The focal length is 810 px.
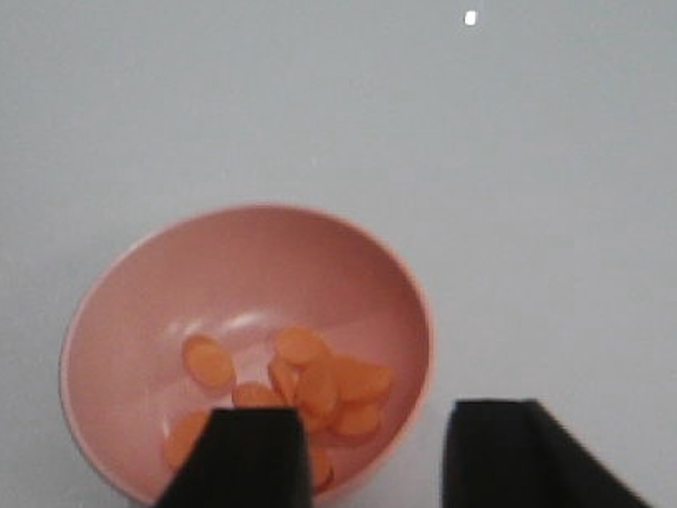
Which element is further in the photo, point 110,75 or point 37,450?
point 110,75

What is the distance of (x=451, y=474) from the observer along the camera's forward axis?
10.2cm

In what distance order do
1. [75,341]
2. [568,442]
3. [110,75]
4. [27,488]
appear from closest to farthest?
[568,442] < [75,341] < [27,488] < [110,75]

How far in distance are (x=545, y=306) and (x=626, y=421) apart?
0.201 feet

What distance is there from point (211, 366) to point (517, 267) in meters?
0.150

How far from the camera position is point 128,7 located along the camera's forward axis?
1.672ft

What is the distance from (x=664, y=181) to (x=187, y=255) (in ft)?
0.801

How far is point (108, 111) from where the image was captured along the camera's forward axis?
0.454 m

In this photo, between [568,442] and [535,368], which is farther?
[535,368]

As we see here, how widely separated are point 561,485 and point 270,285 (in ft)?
0.895

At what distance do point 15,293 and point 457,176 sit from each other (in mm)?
222

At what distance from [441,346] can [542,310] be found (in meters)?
0.051

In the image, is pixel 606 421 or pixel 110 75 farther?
pixel 110 75

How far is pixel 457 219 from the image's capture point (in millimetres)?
402

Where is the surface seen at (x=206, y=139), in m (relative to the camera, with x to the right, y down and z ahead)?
(-0.071, -0.061, 0.439)

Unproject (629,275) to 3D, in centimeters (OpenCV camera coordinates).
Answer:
(13.6, 1.0, 38.0)

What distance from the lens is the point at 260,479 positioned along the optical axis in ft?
0.305

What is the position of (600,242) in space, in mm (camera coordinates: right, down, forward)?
(127, -6, 392)

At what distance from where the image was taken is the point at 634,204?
16.00 inches

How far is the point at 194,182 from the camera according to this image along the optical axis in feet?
1.380

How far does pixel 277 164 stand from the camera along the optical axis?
16.82 inches

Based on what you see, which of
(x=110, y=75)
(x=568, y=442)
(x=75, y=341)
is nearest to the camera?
(x=568, y=442)

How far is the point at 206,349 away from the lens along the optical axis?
345 mm
